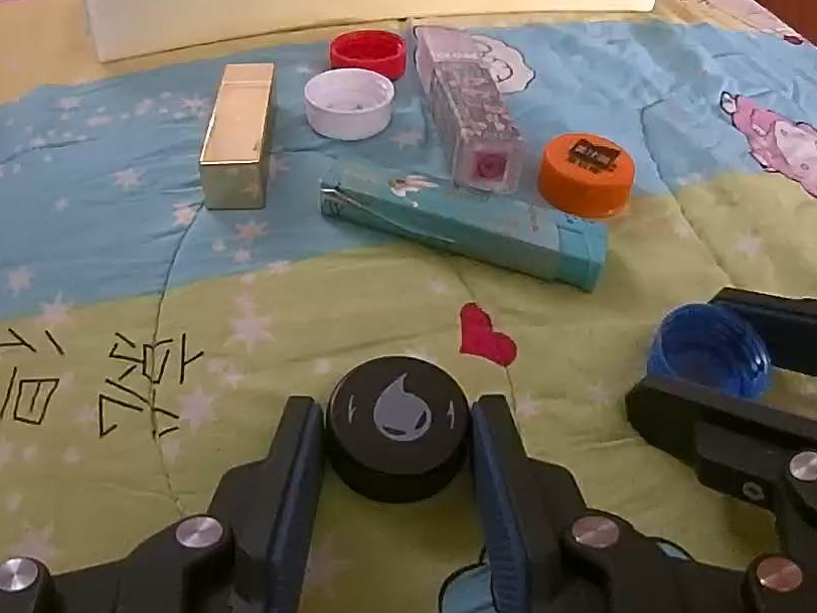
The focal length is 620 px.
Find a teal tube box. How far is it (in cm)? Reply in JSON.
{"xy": [466, 221], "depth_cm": 16.2}
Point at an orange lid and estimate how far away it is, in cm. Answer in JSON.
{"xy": [587, 176], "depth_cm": 17.5}
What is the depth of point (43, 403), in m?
0.123
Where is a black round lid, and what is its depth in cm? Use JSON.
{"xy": [397, 443], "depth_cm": 11.4}
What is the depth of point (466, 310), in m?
0.154
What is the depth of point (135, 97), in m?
0.217
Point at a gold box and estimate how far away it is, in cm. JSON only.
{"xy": [236, 136], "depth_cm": 17.5}
